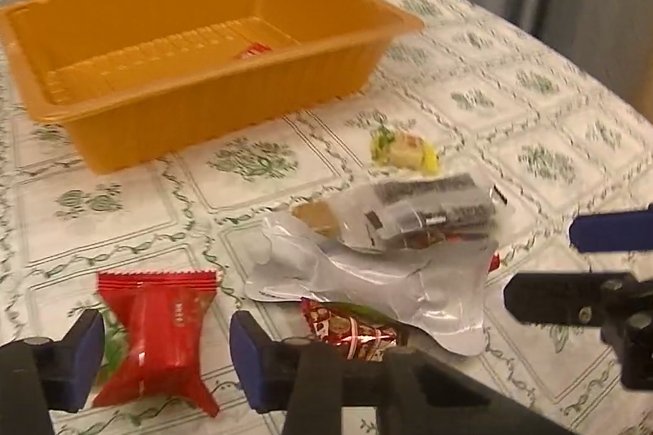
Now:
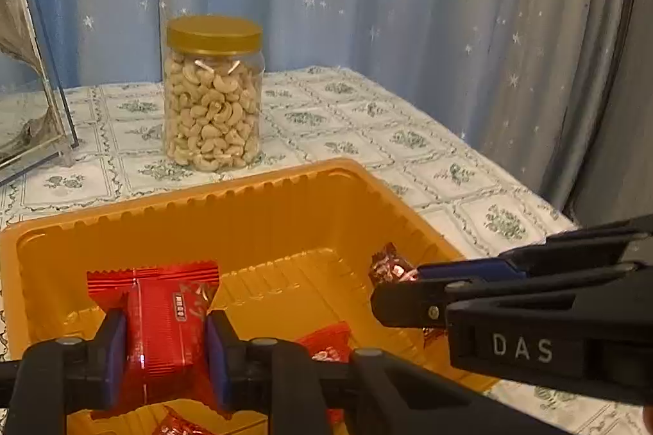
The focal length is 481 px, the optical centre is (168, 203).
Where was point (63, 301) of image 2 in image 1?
[44, 64]
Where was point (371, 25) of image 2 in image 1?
out of view
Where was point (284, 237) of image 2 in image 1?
[217, 8]
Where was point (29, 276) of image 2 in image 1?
[16, 36]
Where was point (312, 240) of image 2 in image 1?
[241, 12]
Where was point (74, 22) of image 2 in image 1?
out of view
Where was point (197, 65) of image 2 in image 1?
out of view
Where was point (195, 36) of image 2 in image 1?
out of view
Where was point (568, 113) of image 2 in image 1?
out of view
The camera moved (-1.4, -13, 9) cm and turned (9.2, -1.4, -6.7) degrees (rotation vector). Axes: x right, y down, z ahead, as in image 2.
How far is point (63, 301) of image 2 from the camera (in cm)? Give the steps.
Match in image 1: (44, 64)
Lens distortion: too large to triangulate
Depth by eye ≈ 31.1 cm
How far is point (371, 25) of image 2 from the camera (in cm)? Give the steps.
Match in image 1: out of view, so can't triangulate
Depth by eye ≈ 81.7 cm
